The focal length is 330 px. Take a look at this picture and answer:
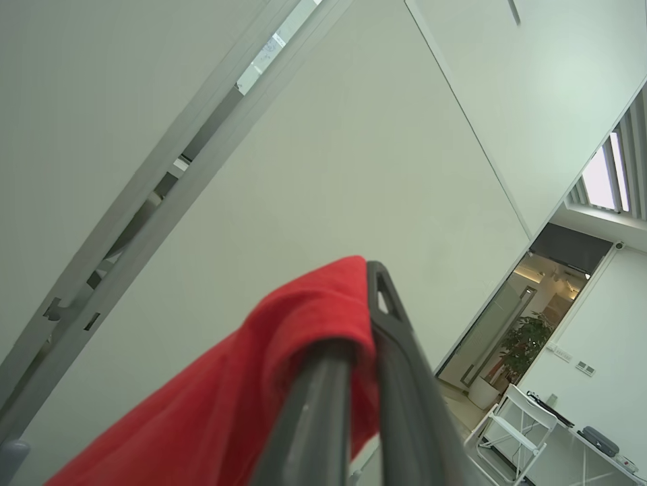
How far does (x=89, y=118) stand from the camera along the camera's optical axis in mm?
448

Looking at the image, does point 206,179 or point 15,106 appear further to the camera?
point 206,179

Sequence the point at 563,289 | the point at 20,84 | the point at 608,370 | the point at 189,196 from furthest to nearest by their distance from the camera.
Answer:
1. the point at 563,289
2. the point at 608,370
3. the point at 189,196
4. the point at 20,84

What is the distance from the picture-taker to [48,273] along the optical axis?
49.7 centimetres

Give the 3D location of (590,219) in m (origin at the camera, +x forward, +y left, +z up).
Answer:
(2.745, -2.423, 0.216)

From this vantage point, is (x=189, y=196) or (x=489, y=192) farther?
(x=489, y=192)

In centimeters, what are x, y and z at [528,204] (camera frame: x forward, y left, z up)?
(98.9, -65.3, 12.1)

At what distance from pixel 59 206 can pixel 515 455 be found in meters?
3.217

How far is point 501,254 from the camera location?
1012mm

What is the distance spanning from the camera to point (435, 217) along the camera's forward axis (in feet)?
2.657

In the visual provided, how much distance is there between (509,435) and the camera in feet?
8.173

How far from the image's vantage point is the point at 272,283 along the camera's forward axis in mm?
669

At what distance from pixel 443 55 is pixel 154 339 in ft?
2.555

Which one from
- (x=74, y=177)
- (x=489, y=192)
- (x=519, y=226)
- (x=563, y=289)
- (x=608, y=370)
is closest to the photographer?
(x=74, y=177)

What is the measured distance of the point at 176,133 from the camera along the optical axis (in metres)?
0.500

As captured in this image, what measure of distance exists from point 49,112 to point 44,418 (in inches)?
19.42

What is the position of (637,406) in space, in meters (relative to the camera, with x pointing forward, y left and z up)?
(2.259, -2.433, -1.274)

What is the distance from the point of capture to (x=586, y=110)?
38.29 inches

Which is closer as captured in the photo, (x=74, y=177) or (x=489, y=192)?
(x=74, y=177)

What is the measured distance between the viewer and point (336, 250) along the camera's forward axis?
708mm

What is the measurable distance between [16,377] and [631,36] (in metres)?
1.778

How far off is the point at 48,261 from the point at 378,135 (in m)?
0.578

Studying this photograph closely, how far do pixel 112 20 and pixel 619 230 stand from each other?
3572mm
